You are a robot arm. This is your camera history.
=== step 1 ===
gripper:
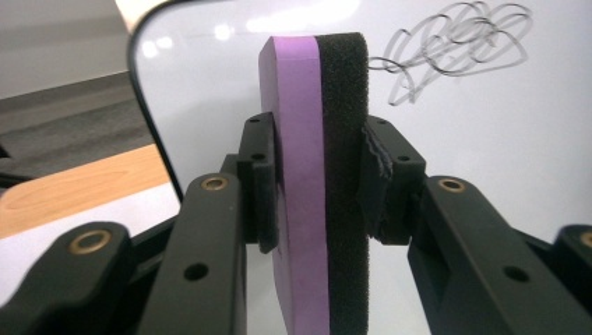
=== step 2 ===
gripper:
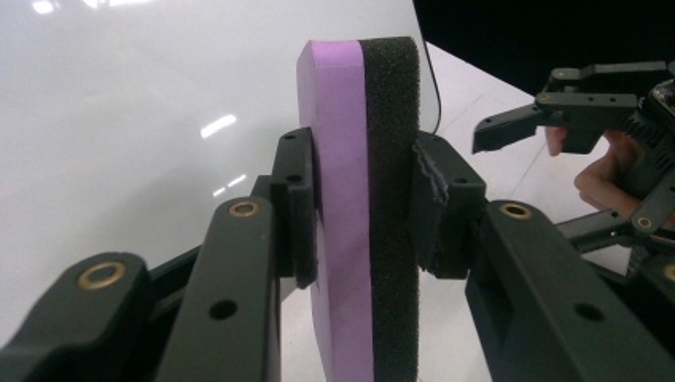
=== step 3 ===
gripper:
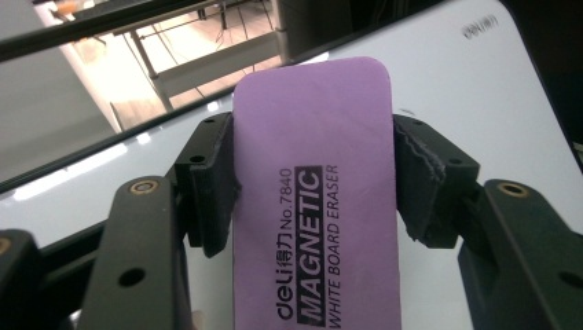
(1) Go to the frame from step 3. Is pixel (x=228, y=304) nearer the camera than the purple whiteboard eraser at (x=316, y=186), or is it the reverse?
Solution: It looks like the purple whiteboard eraser at (x=316, y=186) is nearer.
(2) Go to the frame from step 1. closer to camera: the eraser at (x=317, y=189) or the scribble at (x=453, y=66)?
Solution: Pretty sure it's the eraser.
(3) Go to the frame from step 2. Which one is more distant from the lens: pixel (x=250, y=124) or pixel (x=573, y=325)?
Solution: That would be pixel (x=250, y=124).
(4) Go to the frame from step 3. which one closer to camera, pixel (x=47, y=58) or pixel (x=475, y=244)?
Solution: Pixel (x=475, y=244) is closer to the camera.
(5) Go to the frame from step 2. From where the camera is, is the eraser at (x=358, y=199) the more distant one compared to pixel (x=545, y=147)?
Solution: no
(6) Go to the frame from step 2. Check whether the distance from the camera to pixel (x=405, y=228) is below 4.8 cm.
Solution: no
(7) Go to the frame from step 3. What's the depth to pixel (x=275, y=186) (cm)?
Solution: Estimated at 9.9 cm.
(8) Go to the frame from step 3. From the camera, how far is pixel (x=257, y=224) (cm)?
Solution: 10.0 cm or so.
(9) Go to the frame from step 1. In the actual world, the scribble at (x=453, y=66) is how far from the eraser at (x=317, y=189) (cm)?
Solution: Roughly 18.1 cm.
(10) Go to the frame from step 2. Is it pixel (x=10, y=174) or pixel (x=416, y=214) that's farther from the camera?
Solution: That's pixel (x=10, y=174).
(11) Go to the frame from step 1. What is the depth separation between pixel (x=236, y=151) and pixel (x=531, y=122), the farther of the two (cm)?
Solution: Something like 9.6 cm.
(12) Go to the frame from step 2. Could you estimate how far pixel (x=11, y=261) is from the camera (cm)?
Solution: Estimated at 12.9 cm.
